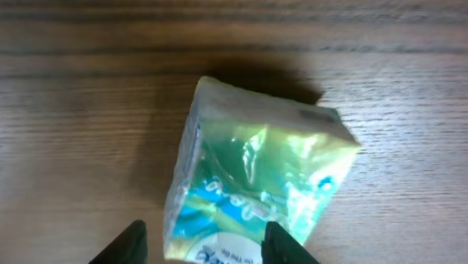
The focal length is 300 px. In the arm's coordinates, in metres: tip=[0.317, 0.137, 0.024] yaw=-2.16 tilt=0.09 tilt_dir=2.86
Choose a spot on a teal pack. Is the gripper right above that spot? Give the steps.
Teal pack: pixel (270, 147)
Spot straight below the gripper: (202, 215)
Error right in the image ~ 0.021 m
Error up in the image ~ 0.027 m
Image right, in the arm's axes = (cos(yaw), sin(yaw)) = (cos(-2.16), sin(-2.16)) = (-0.556, -0.831)
Image up, in the arm's axes = (-sin(yaw), cos(yaw)) = (0.831, -0.556)
Move = error right * image right + error up * image up = 0.021 * (-0.556, -0.831) + 0.027 * (0.831, -0.556) = (0.011, -0.032) m
New position = tip + move = (0.317, 0.137) + (0.011, -0.032) = (0.328, 0.105) m
Distance to move = sqrt(0.011**2 + (-0.032)**2) = 0.034 m
Lined up (within 0.02 m)? 0.034 >= 0.02, so no
